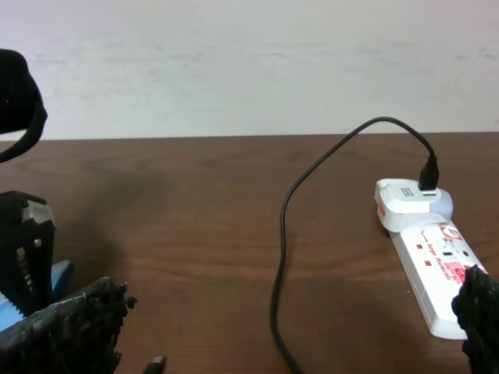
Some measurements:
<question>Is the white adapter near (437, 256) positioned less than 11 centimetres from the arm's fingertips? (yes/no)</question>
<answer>no</answer>
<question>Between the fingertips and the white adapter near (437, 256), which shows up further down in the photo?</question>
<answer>the fingertips</answer>
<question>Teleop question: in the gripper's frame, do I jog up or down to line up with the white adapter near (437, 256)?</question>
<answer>down</answer>
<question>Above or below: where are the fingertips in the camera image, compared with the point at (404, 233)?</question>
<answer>below</answer>
